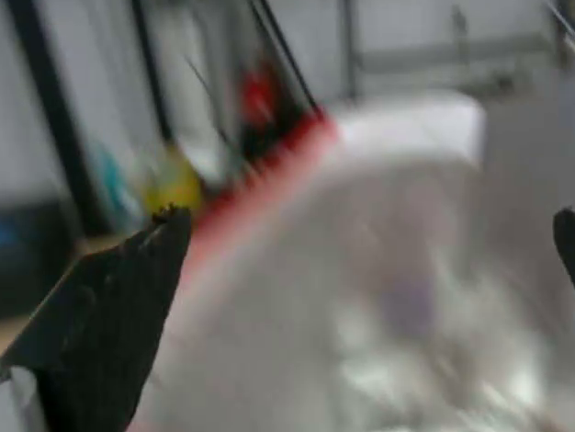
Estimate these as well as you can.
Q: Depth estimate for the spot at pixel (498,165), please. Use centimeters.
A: 28 centimeters
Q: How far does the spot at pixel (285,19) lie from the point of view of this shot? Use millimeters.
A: 3256 millimeters
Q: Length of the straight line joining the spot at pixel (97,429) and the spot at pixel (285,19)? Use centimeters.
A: 335 centimeters
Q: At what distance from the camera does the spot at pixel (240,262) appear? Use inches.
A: 9 inches
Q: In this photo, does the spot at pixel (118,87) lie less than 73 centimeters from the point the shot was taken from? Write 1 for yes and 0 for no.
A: 0
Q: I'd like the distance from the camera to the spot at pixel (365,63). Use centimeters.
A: 336 centimeters
